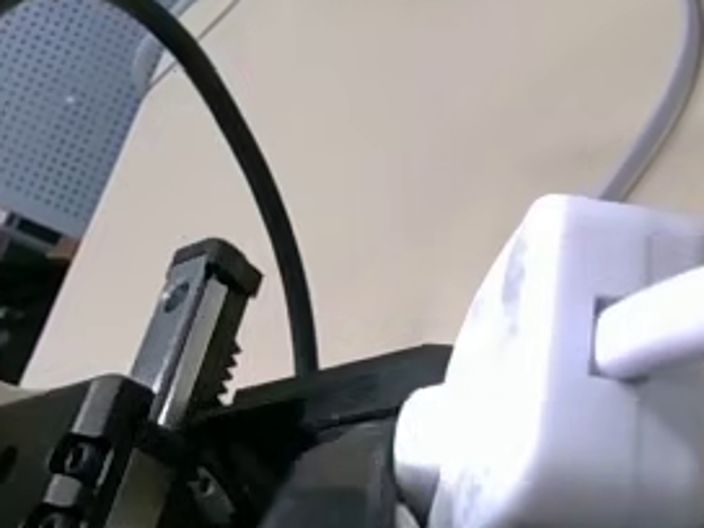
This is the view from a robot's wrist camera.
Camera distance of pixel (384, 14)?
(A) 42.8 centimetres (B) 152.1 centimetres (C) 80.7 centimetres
(A) 42.8 centimetres
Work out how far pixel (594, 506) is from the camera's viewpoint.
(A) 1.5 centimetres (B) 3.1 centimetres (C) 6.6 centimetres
(C) 6.6 centimetres
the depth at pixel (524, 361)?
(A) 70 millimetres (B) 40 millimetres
(A) 70 millimetres
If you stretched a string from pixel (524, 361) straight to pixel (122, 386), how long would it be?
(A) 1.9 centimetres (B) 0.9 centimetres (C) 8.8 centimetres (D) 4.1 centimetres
(C) 8.8 centimetres
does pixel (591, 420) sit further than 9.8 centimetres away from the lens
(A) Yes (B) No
(B) No
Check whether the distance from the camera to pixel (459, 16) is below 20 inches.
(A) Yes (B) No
(A) Yes
